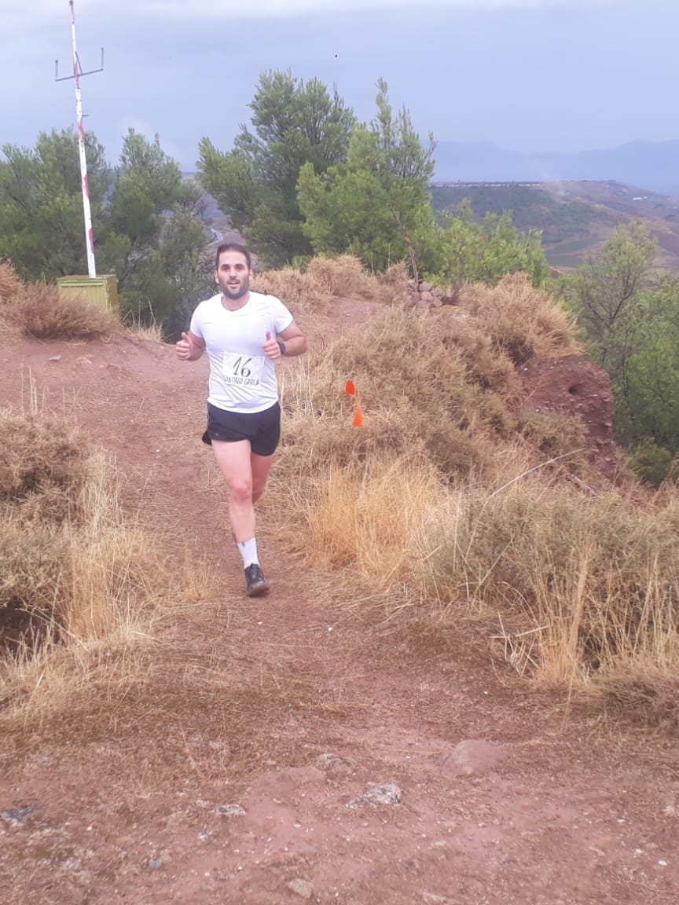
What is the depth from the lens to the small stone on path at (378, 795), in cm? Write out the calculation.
Edge pixels: (348, 802), (402, 797)
True size parallel to the image plane ≈ 15.8 cm
Apparent size = √((402 - 348)² + (802 - 797)²) = 54 px
Focal length ≈ 910 px
Depth = focal length · true size / apparent size = 910 · 15.8 / 54 = 266.3 cm
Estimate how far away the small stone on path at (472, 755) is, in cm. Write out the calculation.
Edge pixels: (447, 756), (506, 756)
True size parallel to the image plane ≈ 19.4 cm
Apparent size = 506 - 447 = 59 px
Depth = focal length · true size / apparent size = 910 · 19.4 / 59 = 299.2 cm
